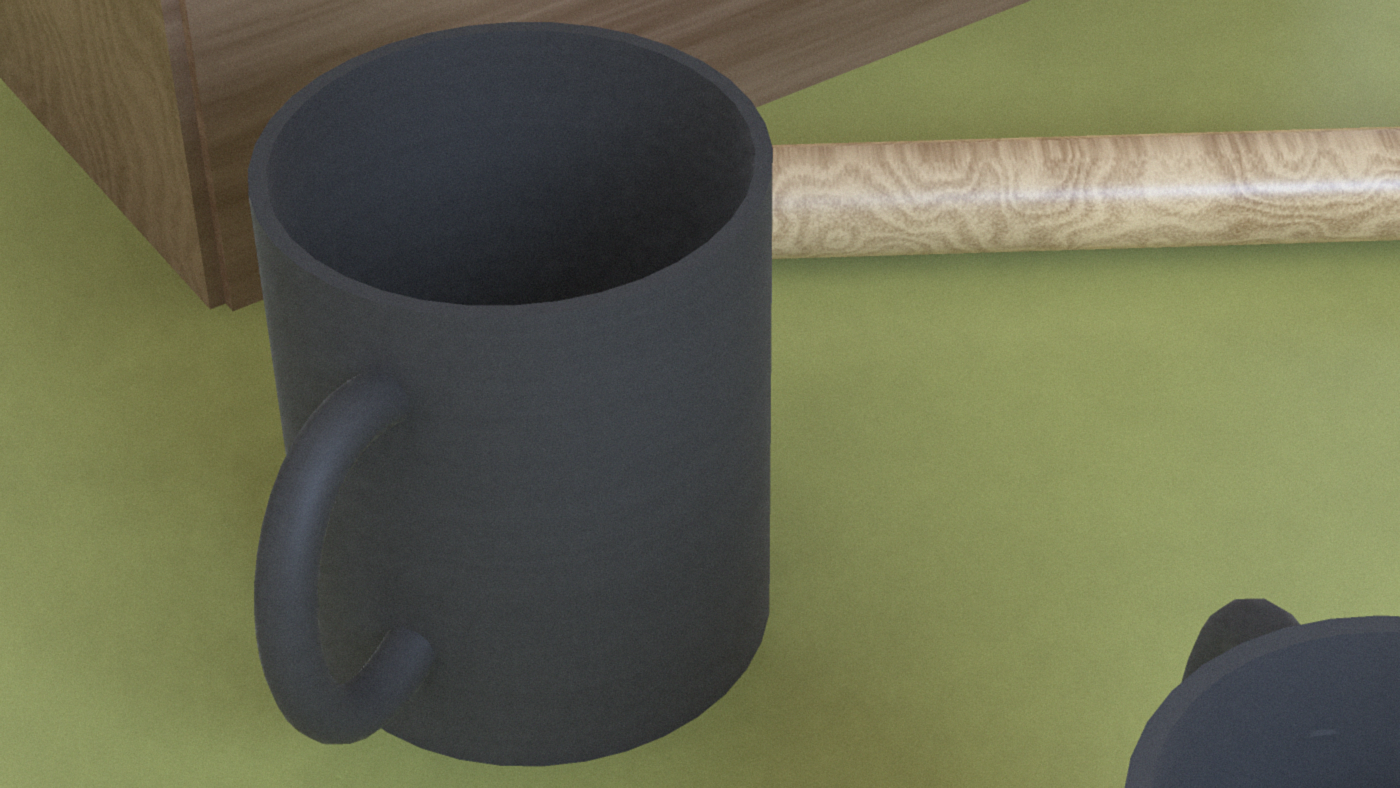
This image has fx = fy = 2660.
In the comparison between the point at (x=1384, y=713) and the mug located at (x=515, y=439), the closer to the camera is the point at (x=1384, y=713).
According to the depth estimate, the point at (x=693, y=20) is 611 mm from the camera.
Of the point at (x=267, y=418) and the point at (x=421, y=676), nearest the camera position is the point at (x=421, y=676).
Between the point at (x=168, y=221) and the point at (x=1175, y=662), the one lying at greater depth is the point at (x=168, y=221).
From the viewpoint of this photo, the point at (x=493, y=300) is 511 mm away.
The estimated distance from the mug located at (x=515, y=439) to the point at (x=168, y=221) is 183 mm.
